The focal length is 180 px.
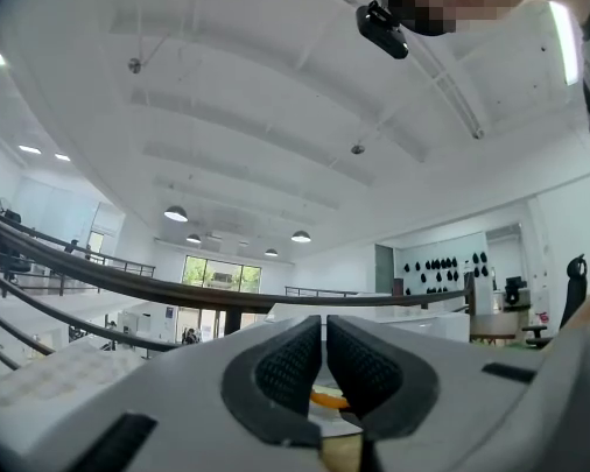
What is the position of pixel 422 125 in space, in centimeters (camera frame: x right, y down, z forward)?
(213.8, -190.7, 220.0)

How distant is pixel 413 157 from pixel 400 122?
832mm

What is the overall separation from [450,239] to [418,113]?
3417 mm

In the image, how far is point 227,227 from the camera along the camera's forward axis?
670.1 cm

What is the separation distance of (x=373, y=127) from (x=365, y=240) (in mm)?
2730

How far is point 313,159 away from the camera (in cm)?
377.8

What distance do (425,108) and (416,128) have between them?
1.475ft

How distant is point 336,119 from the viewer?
2.642 metres

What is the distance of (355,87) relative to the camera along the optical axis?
197.1cm

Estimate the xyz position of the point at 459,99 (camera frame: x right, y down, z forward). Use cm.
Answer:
(219.4, -187.5, 136.4)

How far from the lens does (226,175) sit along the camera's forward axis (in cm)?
440.5

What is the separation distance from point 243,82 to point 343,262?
4.987m

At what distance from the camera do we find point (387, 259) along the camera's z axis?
458.7 cm

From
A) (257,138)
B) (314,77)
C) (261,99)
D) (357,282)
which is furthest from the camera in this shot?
(357,282)

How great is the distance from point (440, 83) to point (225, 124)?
3689 mm

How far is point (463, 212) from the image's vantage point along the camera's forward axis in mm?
2245

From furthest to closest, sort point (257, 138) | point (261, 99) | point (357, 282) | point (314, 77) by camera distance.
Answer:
point (357, 282)
point (257, 138)
point (261, 99)
point (314, 77)

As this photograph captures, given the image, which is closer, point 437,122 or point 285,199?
point 437,122

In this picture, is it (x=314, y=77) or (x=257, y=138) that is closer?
(x=314, y=77)

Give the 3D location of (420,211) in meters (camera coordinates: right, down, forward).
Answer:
(2.530, -0.482, 3.008)

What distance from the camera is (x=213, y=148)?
12.403ft

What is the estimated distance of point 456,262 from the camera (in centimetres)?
336.4

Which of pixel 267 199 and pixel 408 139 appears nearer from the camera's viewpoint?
pixel 408 139
